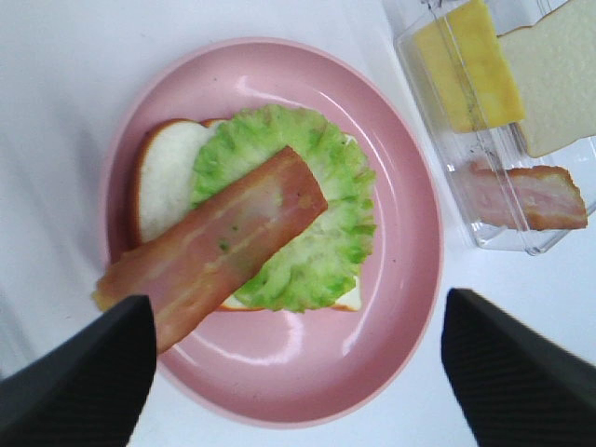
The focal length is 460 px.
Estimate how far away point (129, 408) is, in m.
0.104
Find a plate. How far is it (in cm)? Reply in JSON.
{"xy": [267, 368], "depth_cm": 25.9}
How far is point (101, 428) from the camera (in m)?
0.090
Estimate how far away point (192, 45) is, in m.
0.266
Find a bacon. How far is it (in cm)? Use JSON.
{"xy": [189, 269], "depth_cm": 20.7}
